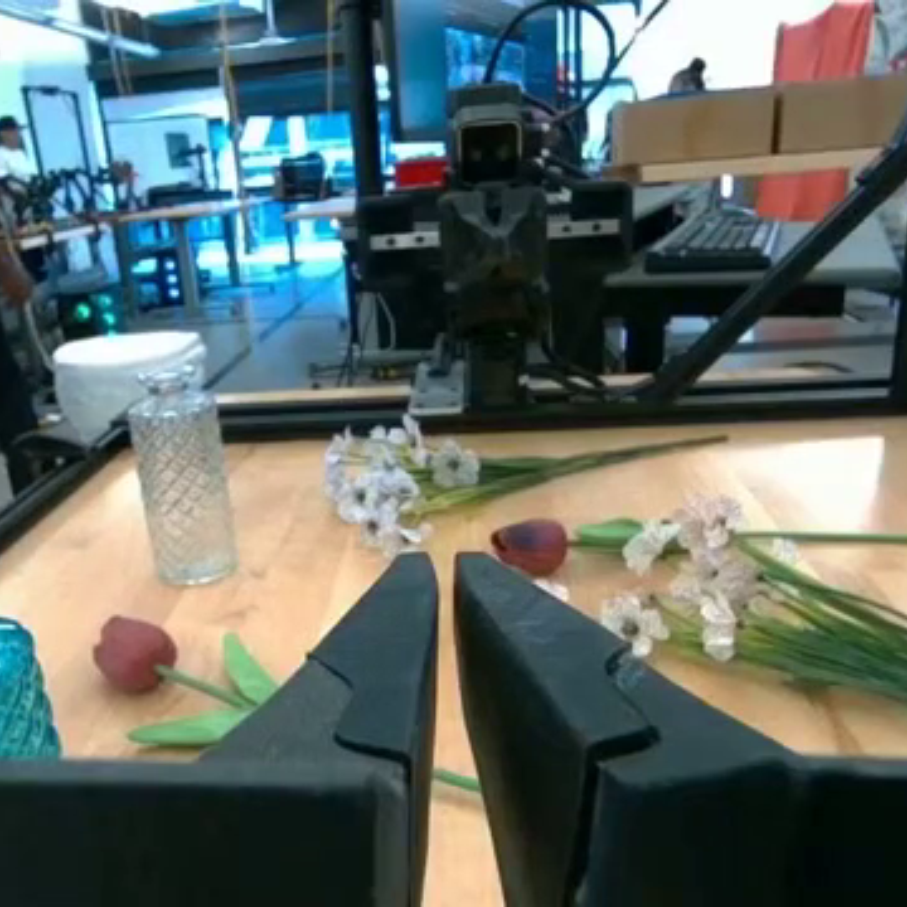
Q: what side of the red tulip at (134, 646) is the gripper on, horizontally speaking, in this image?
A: Right.
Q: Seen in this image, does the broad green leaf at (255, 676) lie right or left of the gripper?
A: Left.
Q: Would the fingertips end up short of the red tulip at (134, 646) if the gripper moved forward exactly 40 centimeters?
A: No.
